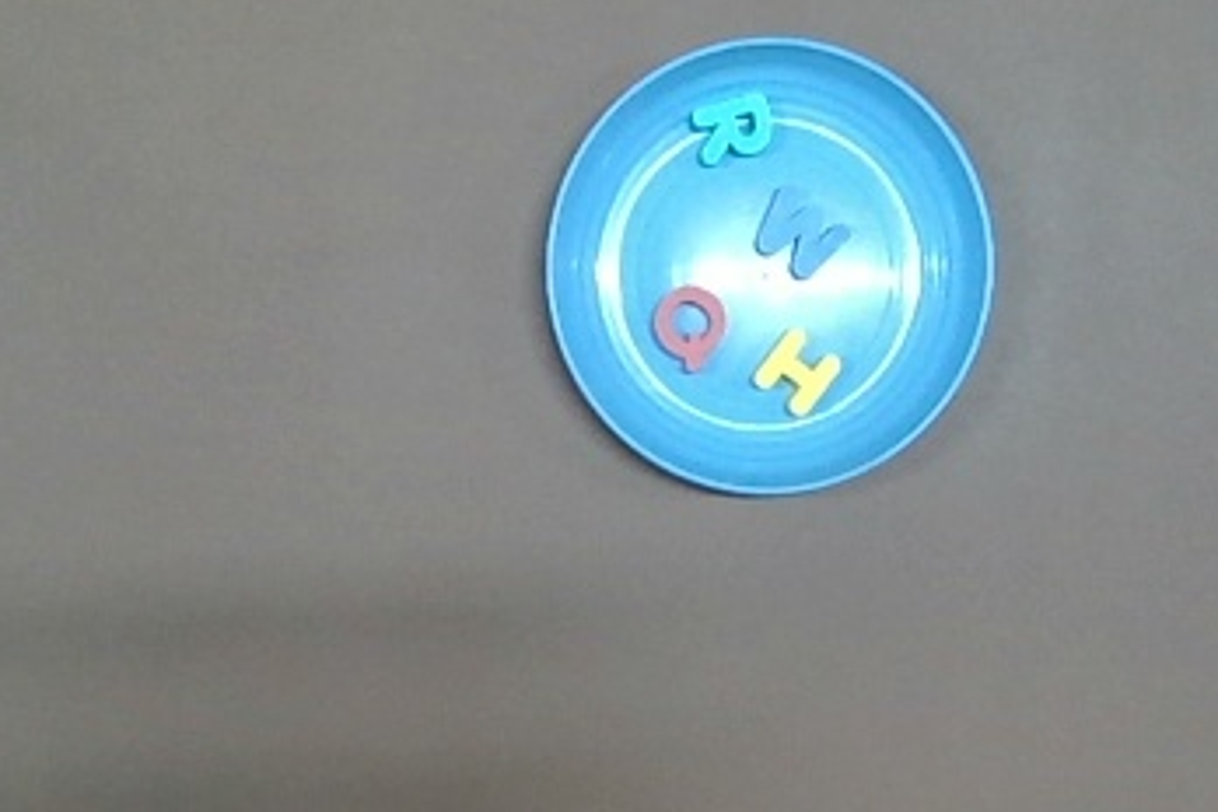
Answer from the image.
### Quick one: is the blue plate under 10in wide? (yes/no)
Yes.

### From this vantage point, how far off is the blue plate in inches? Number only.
24.1

